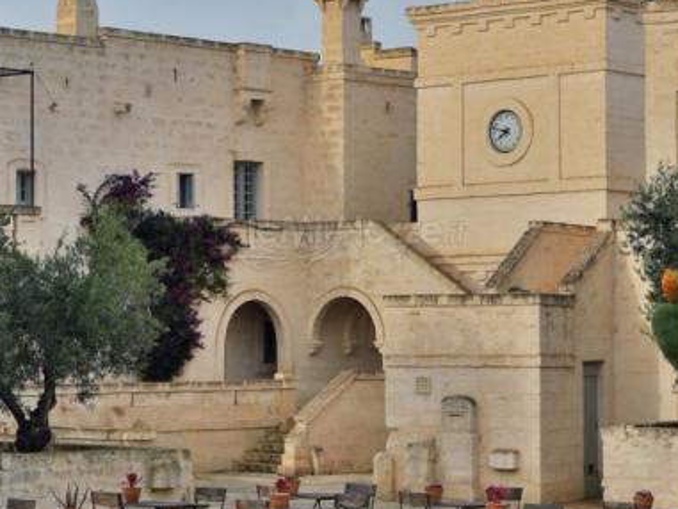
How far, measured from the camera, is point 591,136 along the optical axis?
134 ft

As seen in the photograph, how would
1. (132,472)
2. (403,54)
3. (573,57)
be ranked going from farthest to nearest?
(403,54)
(573,57)
(132,472)

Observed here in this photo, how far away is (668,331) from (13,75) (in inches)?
1336

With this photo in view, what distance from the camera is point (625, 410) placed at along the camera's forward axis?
34.6 metres

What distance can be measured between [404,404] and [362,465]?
14.2 ft

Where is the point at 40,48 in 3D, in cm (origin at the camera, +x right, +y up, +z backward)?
(-543, 373, -4206)

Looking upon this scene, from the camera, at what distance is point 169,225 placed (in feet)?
137

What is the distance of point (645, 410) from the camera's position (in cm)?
3478

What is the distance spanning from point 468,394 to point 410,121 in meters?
16.9

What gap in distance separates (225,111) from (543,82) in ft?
23.7

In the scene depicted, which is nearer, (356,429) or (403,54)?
(356,429)

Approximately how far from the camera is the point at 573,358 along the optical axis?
3334cm

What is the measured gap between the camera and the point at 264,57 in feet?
152

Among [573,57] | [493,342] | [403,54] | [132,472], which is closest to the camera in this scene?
[132,472]

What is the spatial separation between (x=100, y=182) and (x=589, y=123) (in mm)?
9099

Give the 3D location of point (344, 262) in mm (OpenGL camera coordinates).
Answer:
(98, -146, -42345)

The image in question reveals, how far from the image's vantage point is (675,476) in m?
26.8

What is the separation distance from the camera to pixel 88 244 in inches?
1053

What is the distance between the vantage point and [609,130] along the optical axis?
133 ft

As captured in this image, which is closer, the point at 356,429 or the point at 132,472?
the point at 132,472

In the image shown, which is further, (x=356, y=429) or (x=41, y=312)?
(x=356, y=429)

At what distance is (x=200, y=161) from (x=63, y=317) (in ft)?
62.6

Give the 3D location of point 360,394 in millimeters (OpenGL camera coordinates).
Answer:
(350, -2288, -37949)
